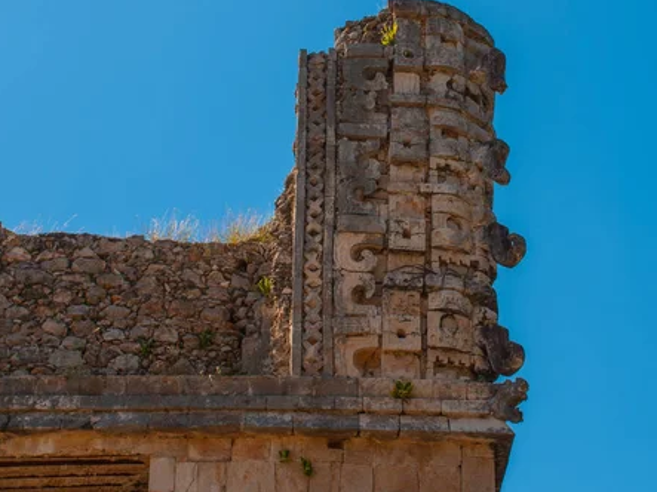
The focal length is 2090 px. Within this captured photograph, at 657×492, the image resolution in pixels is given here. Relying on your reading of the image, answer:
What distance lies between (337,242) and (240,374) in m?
1.35

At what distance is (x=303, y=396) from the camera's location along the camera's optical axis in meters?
15.4

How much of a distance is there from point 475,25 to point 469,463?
15.3ft

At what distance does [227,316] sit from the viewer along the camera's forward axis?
1755cm

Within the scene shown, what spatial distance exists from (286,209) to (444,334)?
1.80 meters

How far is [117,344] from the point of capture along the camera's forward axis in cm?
1724

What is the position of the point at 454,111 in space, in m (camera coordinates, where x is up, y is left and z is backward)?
(1.14, -1.07, -17.75)

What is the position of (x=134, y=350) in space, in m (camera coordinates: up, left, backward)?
(-0.86, 1.60, -17.23)

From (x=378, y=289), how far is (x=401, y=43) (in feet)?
8.02

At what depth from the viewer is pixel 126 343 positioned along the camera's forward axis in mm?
17261

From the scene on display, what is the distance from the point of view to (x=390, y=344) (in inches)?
647

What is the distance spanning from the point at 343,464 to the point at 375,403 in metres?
0.51

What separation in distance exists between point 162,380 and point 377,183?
2903 mm

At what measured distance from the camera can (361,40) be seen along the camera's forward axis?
18211 mm

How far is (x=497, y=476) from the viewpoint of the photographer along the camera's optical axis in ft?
52.1

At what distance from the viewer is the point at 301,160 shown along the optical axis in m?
17.3

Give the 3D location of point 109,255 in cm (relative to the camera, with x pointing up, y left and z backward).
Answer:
(-8, 187, -1779)

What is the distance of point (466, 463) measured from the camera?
605 inches
